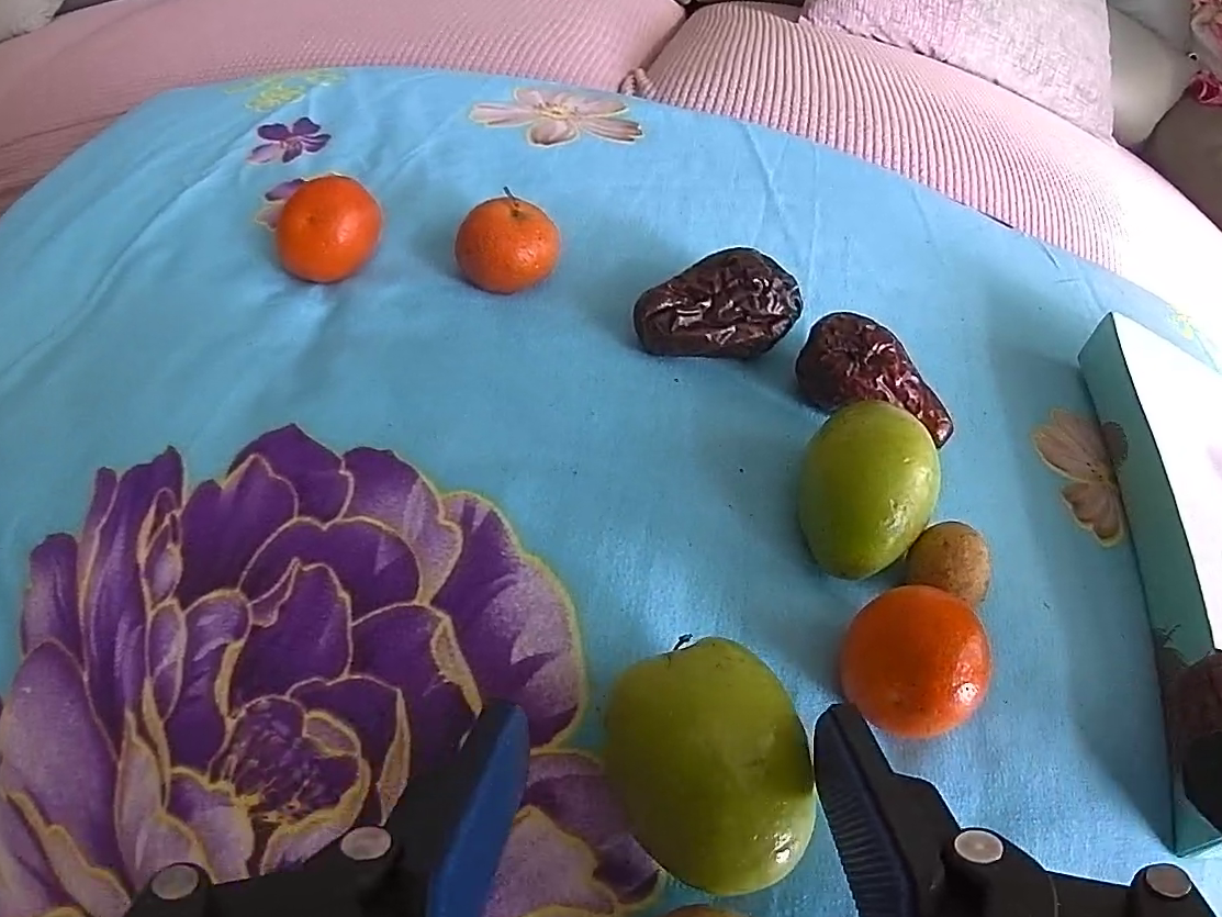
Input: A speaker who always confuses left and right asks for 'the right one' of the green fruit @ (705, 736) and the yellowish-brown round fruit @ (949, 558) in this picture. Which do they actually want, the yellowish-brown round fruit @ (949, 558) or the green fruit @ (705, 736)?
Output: the green fruit
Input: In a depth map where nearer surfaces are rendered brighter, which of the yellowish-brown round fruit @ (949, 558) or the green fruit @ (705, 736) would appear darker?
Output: the yellowish-brown round fruit
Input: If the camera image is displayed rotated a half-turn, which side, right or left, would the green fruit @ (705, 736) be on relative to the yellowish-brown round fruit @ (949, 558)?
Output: right
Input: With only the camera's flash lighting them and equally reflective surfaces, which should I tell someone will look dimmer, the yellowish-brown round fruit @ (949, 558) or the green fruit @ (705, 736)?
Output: the yellowish-brown round fruit
